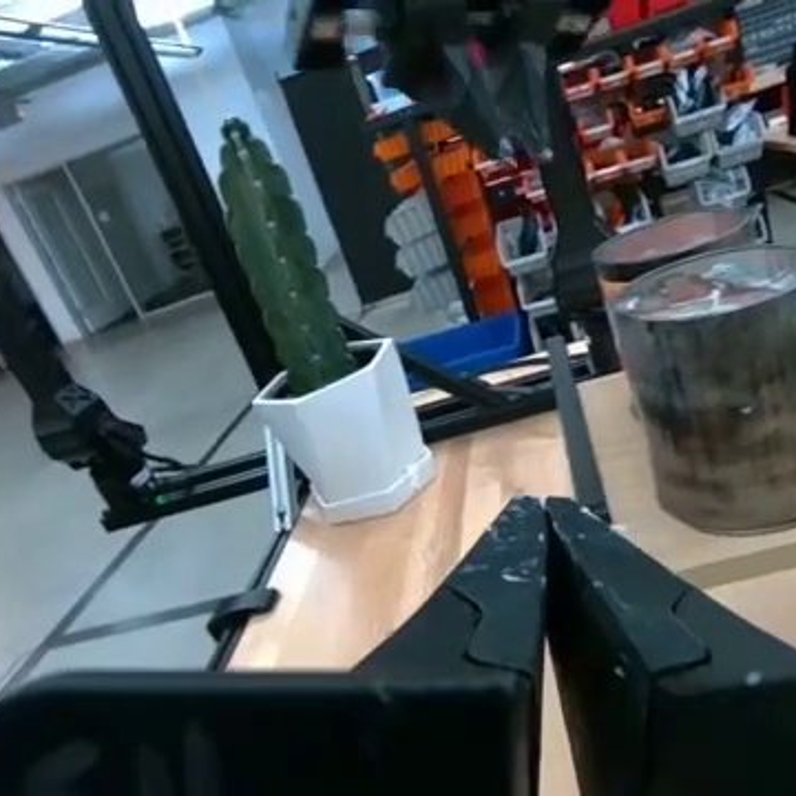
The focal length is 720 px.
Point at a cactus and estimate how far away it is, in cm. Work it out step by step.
Pixel: (275, 246)
Edges: (228, 120), (325, 386)
Apparent span = √((325 - 228)² + (386 - 120)²) = 283 px
True span ≈ 24.3 cm
Distance from the camera = focal length · true span / apparent span = 720 · 24.3 / 283 = 61.8 cm
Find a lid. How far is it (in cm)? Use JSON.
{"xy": [682, 233], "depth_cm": 35.7}
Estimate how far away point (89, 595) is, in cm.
272.4
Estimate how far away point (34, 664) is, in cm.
239.8
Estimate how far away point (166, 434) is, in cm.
382.4
